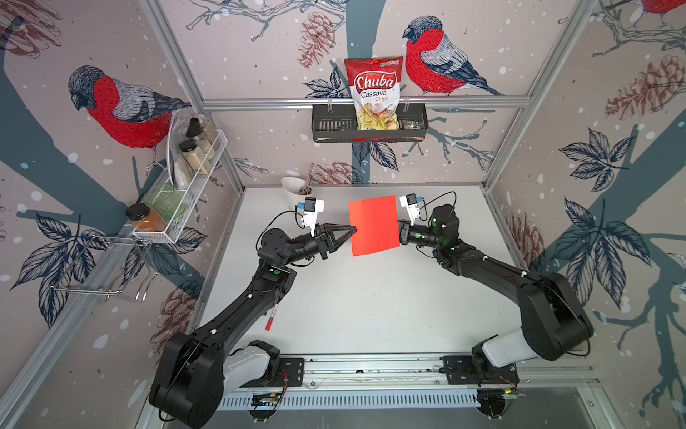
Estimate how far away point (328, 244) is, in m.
0.64
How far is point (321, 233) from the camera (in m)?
0.61
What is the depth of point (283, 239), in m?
0.57
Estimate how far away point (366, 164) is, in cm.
122.1
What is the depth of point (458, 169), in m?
1.24
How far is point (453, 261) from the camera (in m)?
0.65
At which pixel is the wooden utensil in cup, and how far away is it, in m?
(304, 190), 1.109 m
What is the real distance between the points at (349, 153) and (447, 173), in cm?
48.7
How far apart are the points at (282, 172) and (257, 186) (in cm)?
15.0
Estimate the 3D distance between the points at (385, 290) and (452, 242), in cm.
33.1
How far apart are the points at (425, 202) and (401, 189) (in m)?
0.47
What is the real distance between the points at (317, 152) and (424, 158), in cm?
49.3
